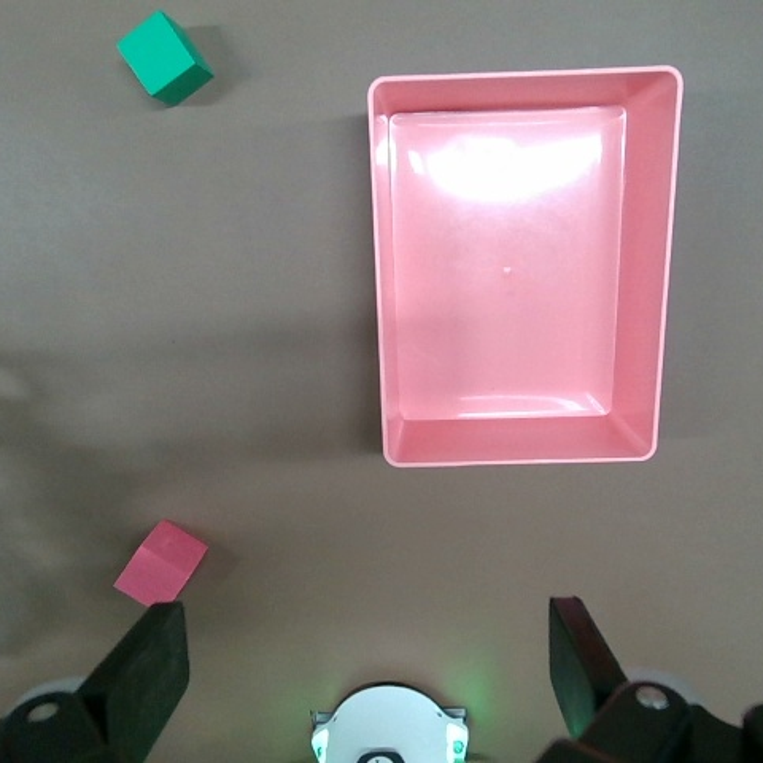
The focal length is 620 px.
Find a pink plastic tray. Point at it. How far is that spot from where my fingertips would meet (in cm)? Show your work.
Where the fingertips would meet: at (368, 608), depth ≈ 16.4 cm
Pink plastic tray: at (662, 250), depth ≈ 51.1 cm
Ahead = object depth - fingertip depth = 51.1 - 16.4 = 34.7 cm
Right of the fingertips ≈ 22.2 cm
Down from the fingertips ≈ -17.1 cm
Distance = √(ahead² + right² + down²) = √(34.7² + 22.2² + (-17.1)²) = 44.6 cm
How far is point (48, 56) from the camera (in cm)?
55.7
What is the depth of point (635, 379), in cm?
57.7
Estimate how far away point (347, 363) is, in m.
0.63
